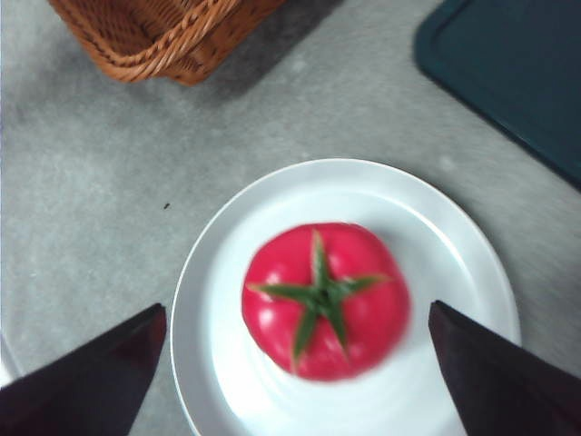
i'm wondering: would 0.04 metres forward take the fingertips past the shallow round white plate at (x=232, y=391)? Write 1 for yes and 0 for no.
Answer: 0
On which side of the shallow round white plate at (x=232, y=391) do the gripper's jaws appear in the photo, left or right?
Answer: right
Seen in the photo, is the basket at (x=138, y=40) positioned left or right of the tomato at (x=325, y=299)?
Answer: left
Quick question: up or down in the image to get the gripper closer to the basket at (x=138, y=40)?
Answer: up
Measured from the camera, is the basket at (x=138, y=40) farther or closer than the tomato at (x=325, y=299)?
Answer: farther
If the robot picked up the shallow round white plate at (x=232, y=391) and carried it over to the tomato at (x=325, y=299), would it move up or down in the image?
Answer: up
